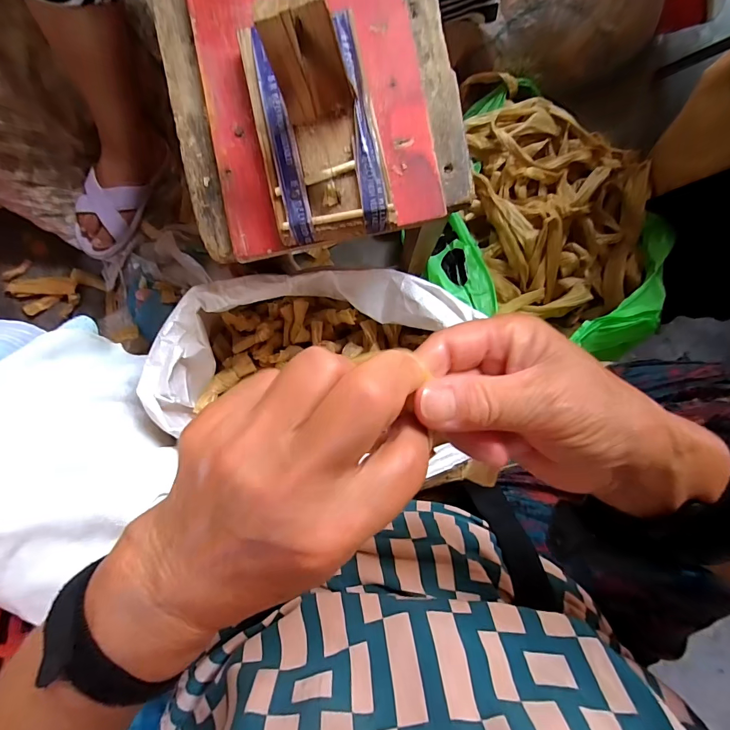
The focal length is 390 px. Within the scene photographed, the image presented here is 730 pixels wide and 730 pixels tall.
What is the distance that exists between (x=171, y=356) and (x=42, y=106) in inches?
19.36

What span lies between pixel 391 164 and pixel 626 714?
0.375 meters

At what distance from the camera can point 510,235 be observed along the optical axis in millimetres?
604

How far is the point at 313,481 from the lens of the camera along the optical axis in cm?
12.7

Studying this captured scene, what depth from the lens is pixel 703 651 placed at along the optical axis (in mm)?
740

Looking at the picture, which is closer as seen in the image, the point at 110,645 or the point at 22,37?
the point at 110,645

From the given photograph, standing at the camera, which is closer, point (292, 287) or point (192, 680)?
point (192, 680)

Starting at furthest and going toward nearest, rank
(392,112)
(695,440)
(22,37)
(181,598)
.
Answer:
(22,37), (392,112), (695,440), (181,598)

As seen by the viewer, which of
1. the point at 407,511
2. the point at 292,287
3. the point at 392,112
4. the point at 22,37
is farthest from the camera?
the point at 22,37

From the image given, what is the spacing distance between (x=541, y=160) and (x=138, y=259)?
0.719 meters

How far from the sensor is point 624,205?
642 mm

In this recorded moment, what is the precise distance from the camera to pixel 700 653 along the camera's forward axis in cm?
74.3

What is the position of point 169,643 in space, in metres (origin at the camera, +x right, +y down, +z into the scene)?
(-0.078, 0.111, 0.157)

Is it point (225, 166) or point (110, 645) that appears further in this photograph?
point (225, 166)

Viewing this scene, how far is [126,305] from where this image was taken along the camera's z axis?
0.749 metres

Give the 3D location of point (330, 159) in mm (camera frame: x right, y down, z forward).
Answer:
(-25, -151, 289)

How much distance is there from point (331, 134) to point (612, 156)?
58.1cm

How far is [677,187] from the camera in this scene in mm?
566

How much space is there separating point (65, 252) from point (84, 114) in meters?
0.263

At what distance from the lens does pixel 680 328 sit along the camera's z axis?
717mm

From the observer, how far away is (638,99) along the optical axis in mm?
697

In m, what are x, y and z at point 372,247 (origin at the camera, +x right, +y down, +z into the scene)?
(0.014, -0.220, 0.736)

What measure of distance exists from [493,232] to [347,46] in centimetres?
41.7
